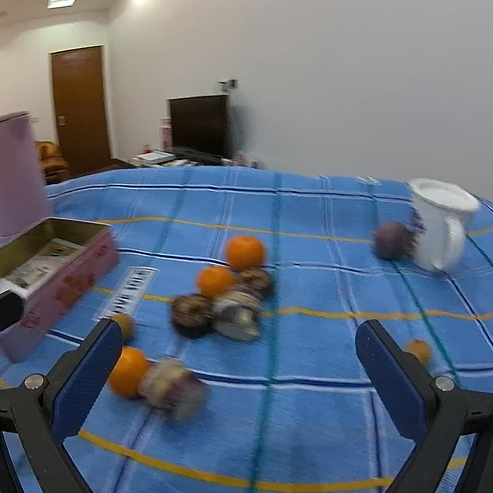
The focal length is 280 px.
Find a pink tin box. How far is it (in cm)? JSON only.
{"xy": [59, 248], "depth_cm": 36.3}
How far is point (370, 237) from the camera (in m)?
0.371
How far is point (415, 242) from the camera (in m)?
0.305
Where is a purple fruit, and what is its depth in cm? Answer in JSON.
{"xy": [391, 241], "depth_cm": 30.7}
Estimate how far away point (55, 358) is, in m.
0.198
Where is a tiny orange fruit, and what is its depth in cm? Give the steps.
Position in the image: (246, 252)
Edge pixels: (225, 253), (265, 253)
Span in pixels = 265 - 225 = 40 px
Physical span ~ 4.4 cm
Depth = focal length * physical span / span in pixels = 280 * 4.4 / 40 = 30.8 cm
